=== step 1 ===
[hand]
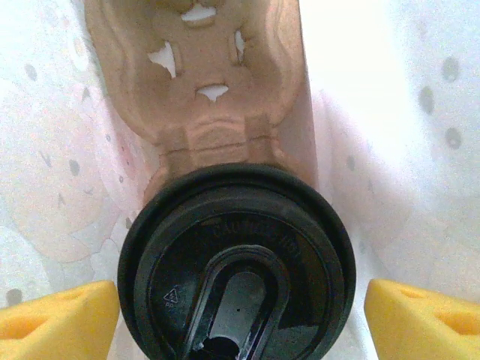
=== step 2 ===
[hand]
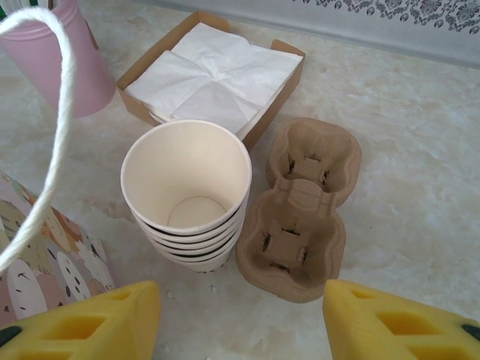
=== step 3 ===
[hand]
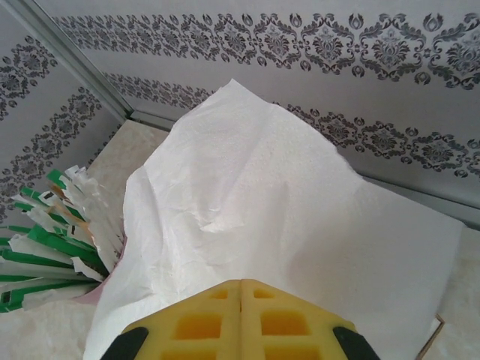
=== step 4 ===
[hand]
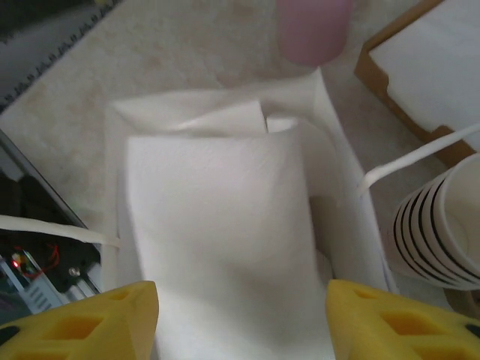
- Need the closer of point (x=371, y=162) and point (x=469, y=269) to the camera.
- point (x=469, y=269)
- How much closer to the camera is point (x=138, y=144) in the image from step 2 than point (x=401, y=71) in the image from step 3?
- 7 centimetres
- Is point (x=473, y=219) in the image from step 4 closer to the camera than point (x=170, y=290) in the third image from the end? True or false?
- true
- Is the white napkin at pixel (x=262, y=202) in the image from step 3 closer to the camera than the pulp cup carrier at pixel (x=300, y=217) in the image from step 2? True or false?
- true
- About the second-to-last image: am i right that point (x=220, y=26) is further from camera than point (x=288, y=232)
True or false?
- true
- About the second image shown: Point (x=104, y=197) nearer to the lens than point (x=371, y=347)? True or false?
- false
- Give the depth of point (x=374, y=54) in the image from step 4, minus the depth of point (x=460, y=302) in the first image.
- 32 centimetres
